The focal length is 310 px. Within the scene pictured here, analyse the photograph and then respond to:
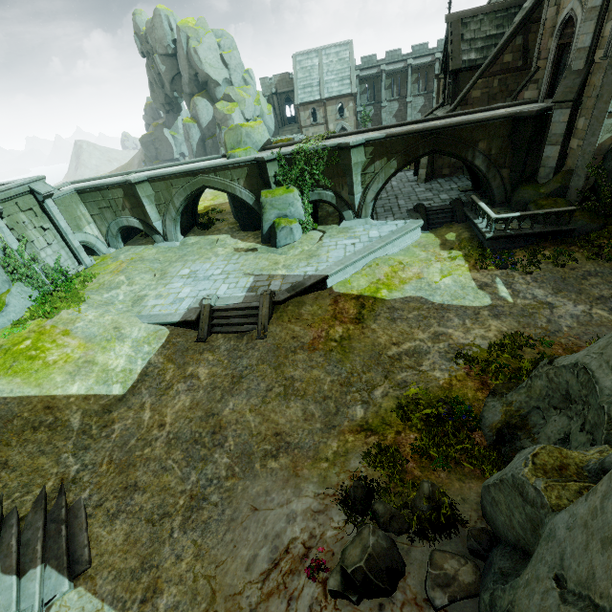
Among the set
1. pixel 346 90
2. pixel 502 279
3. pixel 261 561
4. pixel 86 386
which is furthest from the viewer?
pixel 346 90

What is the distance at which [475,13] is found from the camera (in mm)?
20891

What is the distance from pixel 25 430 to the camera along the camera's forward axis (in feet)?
34.4

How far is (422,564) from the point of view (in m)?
5.57

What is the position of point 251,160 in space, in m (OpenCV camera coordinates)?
(-3.42, -9.07, 19.03)

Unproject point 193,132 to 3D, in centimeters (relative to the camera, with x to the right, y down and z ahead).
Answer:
(-1748, -2699, 4759)

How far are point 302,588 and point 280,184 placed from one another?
19097mm

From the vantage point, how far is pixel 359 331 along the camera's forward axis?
43.6 ft

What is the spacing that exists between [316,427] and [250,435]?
2224 mm

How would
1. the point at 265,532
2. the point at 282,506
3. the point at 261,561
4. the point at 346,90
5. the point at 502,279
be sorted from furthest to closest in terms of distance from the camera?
the point at 346,90, the point at 502,279, the point at 282,506, the point at 265,532, the point at 261,561

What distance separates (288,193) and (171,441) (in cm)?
1487

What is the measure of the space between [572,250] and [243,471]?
1783 cm

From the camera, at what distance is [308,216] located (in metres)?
20.0

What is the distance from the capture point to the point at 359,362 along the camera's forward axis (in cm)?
1220

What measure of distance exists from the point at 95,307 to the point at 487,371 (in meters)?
17.9

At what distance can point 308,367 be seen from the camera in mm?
12133

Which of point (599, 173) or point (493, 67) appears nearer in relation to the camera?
point (599, 173)

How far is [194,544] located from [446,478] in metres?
6.50

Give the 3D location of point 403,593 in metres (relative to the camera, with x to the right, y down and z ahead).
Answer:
(1.66, 4.92, 5.24)

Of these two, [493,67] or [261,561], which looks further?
[493,67]

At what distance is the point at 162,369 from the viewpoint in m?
12.9

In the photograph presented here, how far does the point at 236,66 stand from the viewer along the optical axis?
44.7 meters

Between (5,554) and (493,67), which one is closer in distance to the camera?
(5,554)
